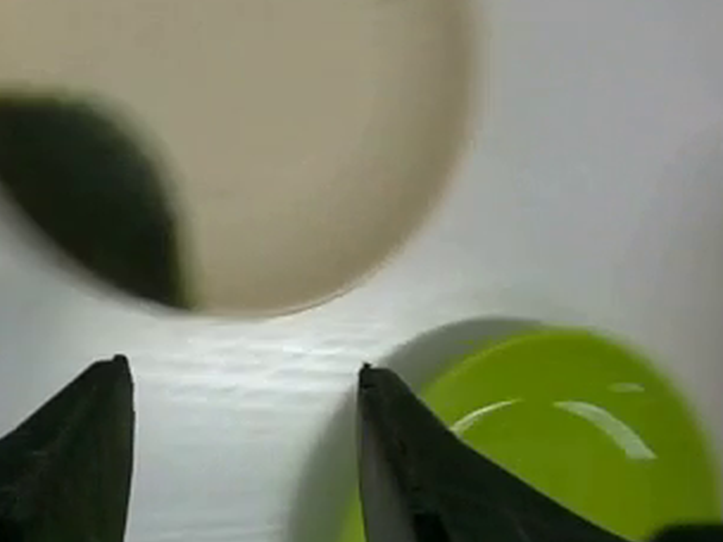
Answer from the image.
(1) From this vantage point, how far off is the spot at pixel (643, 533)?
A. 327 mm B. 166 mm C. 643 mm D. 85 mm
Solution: A
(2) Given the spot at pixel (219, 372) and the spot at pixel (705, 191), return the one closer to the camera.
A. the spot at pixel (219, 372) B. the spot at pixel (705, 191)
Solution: A
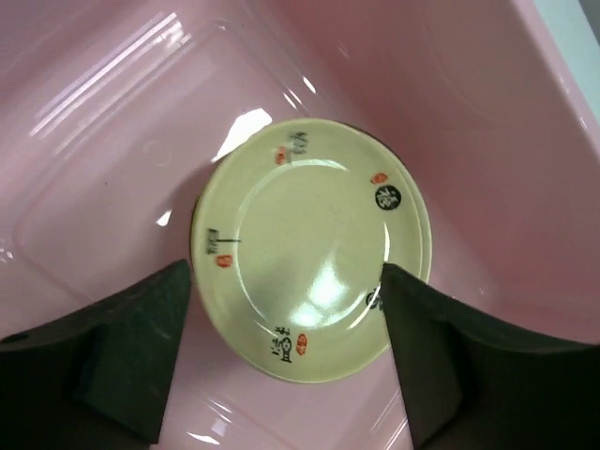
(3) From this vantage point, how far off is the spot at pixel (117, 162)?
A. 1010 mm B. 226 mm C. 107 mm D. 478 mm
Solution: B
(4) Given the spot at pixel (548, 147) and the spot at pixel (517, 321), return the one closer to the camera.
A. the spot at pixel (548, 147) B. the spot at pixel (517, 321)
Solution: A
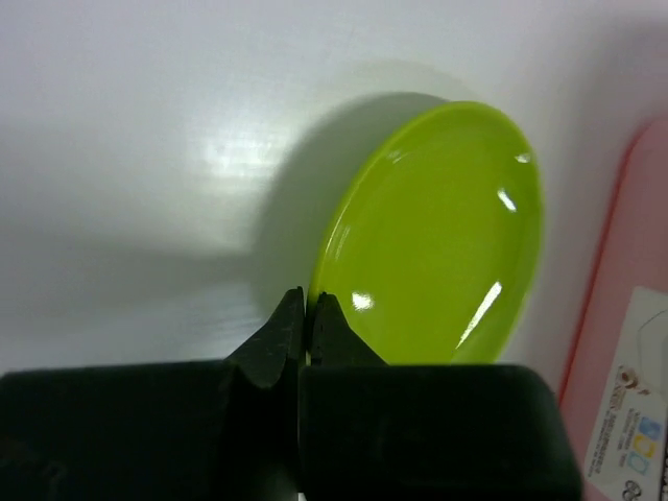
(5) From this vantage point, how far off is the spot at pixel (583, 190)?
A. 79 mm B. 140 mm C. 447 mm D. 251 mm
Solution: D
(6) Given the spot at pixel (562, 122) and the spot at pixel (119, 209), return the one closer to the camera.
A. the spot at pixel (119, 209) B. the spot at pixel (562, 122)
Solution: A
